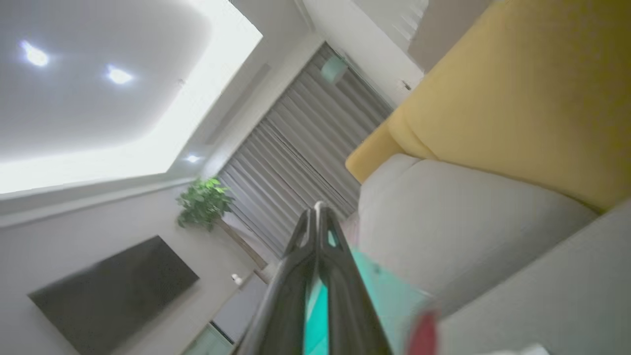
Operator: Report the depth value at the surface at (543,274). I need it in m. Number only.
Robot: 0.31
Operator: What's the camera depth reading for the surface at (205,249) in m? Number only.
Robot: 3.17
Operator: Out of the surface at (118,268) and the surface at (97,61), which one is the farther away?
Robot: surface at (118,268)
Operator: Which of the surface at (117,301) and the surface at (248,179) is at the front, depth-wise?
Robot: surface at (117,301)
